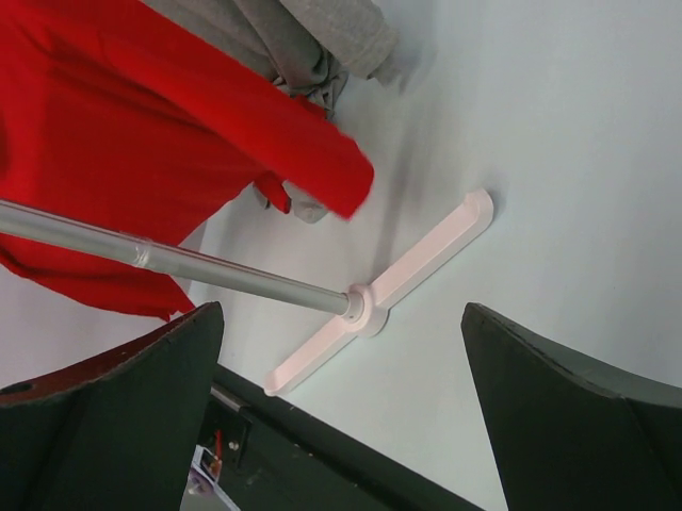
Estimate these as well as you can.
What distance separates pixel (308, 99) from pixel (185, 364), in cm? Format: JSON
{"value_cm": 57.0}
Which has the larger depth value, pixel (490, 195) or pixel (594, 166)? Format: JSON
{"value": "pixel (490, 195)"}
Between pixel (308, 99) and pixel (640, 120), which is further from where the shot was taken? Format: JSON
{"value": "pixel (308, 99)"}
